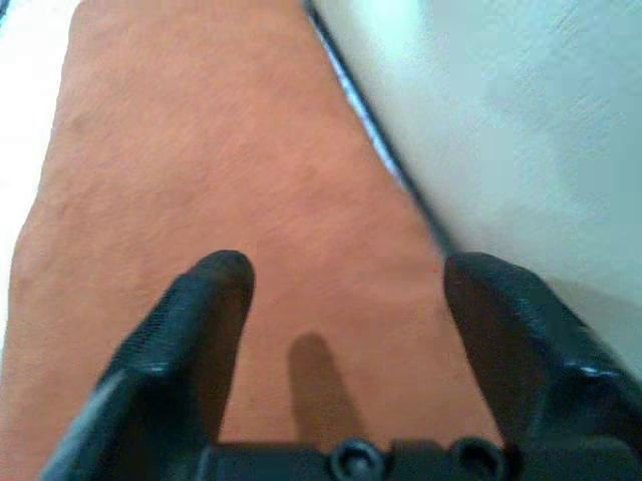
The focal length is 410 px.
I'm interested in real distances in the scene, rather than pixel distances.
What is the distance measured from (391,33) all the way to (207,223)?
0.396 ft

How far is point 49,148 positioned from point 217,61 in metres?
0.109

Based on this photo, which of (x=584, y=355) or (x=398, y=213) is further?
(x=398, y=213)

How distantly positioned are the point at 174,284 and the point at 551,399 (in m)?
0.069

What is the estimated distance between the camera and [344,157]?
0.648 ft

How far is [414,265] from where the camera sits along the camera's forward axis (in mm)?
166

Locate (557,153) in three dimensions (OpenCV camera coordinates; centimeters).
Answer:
(6.7, -2.4, 11.4)

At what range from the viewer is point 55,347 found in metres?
0.158

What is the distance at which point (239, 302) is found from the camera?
91 millimetres

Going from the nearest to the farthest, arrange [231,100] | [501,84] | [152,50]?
[501,84] < [231,100] < [152,50]

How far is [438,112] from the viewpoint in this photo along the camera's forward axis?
0.167m

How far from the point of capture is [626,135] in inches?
3.63

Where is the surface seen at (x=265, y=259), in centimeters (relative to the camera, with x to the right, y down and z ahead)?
(-2.2, 0.9, 16.1)

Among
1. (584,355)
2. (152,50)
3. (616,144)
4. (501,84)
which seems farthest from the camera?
(152,50)

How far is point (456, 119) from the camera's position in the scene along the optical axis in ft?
0.515

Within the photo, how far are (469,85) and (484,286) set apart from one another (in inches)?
3.53

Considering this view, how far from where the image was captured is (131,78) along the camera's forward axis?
0.245 meters

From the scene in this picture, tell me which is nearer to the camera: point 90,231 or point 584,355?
point 584,355

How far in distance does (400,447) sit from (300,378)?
8.0 cm

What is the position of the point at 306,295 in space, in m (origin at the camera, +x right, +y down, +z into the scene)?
(-0.005, 0.022, 0.152)

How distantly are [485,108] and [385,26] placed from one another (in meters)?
0.080

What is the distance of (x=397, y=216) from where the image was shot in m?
0.181

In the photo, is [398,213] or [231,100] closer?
[398,213]
